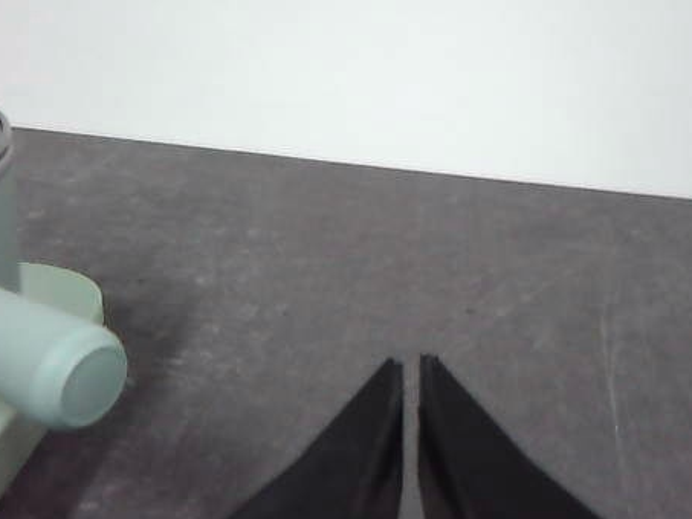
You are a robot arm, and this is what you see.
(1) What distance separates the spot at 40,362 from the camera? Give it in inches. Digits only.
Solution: 8
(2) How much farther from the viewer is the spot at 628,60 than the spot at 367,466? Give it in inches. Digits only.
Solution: 23
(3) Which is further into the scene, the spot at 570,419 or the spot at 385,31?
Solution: spot at 385,31
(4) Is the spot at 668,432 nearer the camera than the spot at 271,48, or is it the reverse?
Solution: spot at 668,432
